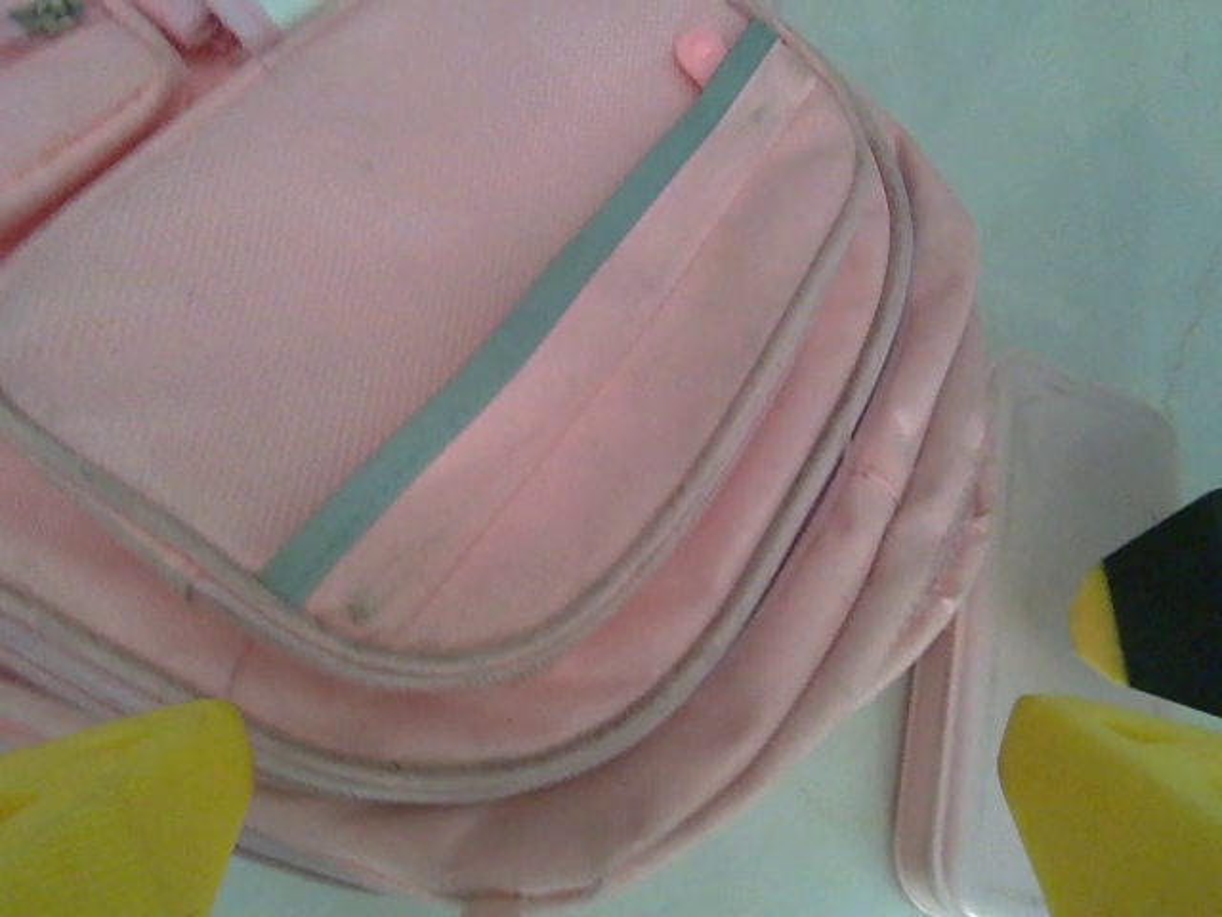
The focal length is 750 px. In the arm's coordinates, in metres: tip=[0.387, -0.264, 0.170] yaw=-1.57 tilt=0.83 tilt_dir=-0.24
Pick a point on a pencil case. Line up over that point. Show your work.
Pencil case: at (1041, 633)
Where the gripper would land: (542, 737)
Error right in the picture ≈ 0.183 m
Error up in the picture ≈ 0.032 m
Picture right, in the arm's axes = (cos(yaw), sin(yaw)) = (cos(-1.57), sin(-1.57)) = (0.001, -1.000)
Picture up, in the arm's axes = (-sin(yaw), cos(yaw)) = (1.000, 0.001)
Move = error right · picture right + error up · picture up = 0.183 · (0.001, -1.000) + 0.032 · (1.000, 0.001) = (0.032, -0.183) m
New position = tip + move = (0.387, -0.264) + (0.032, -0.183) = (0.419, -0.447) m
Distance to move = √(0.032² + (-0.183)²) = 0.186 m
Already lined up (within 0.02 m)? 0.186 ≥ 0.02, so no
